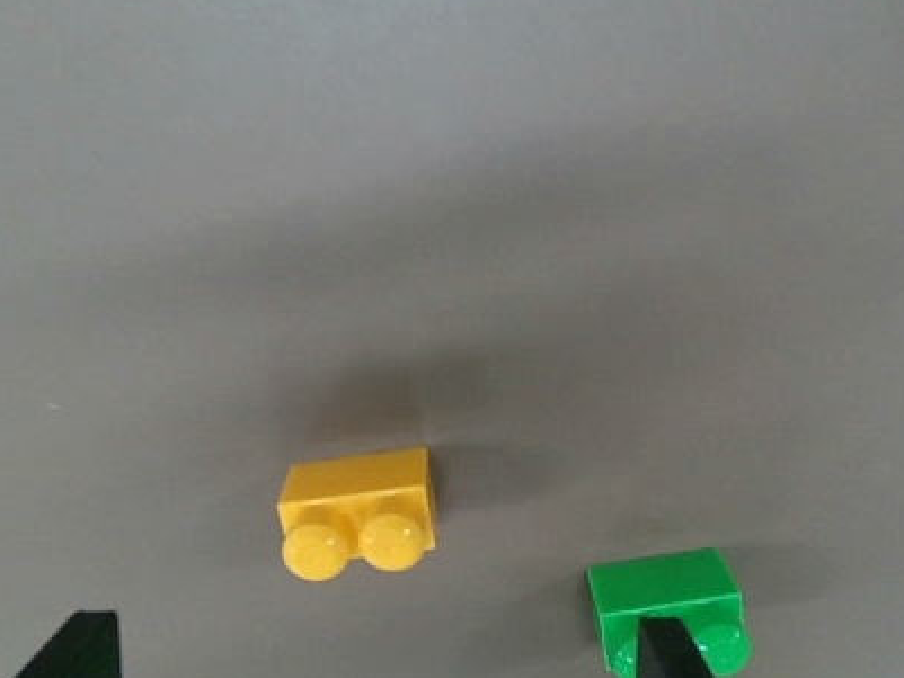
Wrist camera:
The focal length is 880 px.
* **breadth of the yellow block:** 6.3 centimetres
